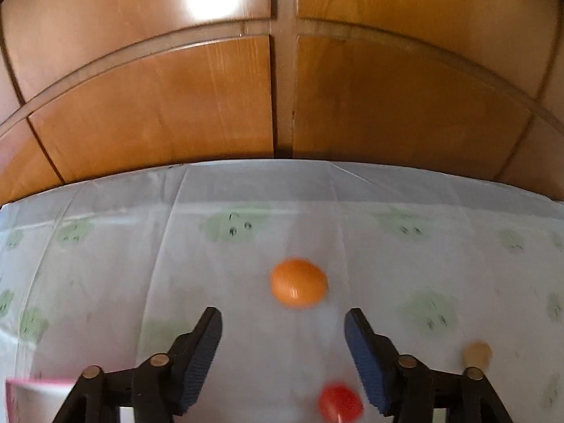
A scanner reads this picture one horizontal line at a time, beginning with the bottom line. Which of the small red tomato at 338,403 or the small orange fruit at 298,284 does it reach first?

The small red tomato

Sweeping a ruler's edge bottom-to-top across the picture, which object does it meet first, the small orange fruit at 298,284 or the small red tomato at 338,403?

The small red tomato

